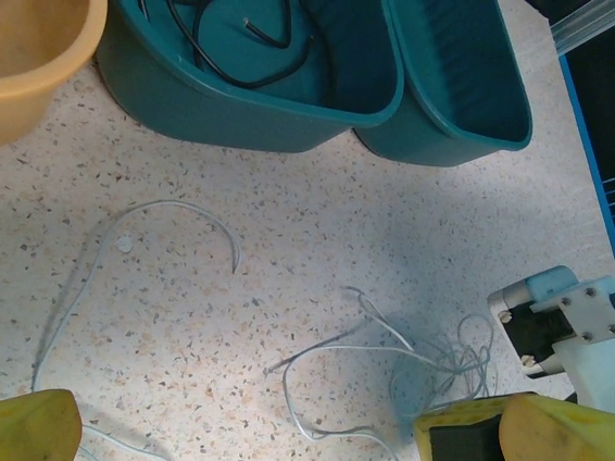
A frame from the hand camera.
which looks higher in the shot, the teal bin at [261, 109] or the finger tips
the teal bin at [261, 109]
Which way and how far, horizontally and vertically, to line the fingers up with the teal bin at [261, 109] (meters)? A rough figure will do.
left: 0.01 and up: 0.05
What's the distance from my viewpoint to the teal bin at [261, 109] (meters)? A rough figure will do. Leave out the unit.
0.18
